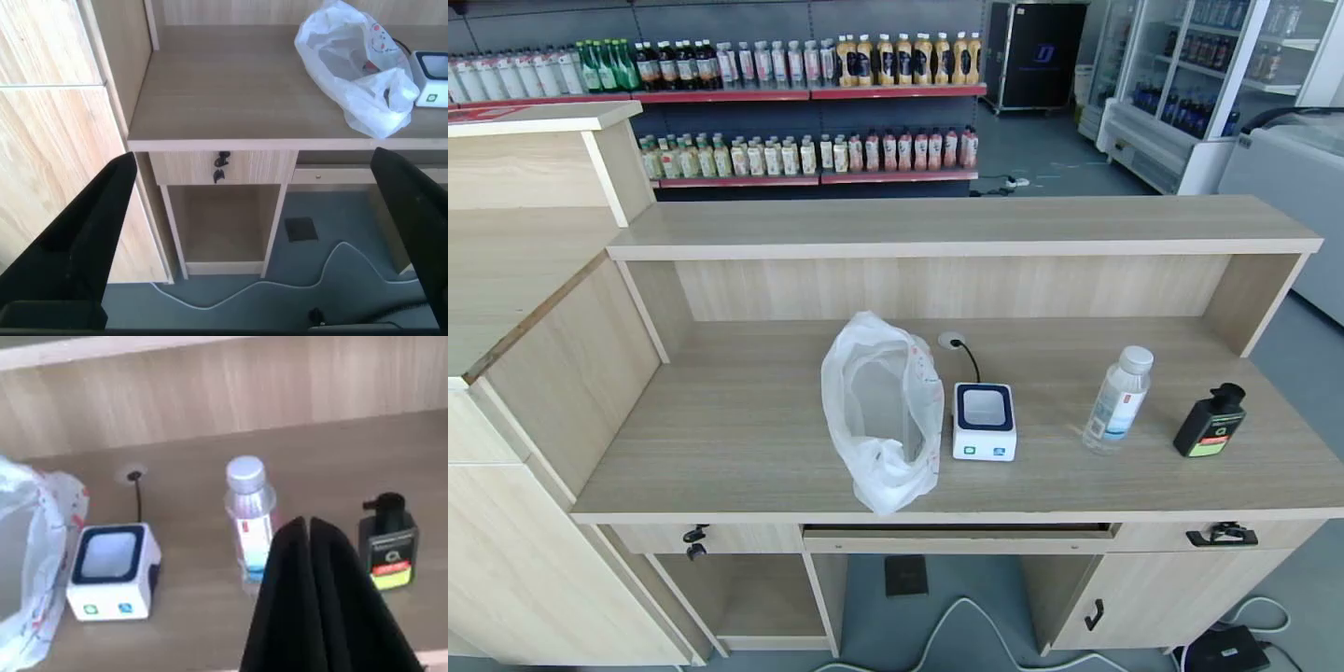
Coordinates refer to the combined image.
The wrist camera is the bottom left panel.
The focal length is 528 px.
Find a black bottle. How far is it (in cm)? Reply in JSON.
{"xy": [389, 549], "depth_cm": 59.9}
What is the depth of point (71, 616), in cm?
68.3
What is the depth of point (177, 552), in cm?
73.8
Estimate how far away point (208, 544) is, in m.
0.742
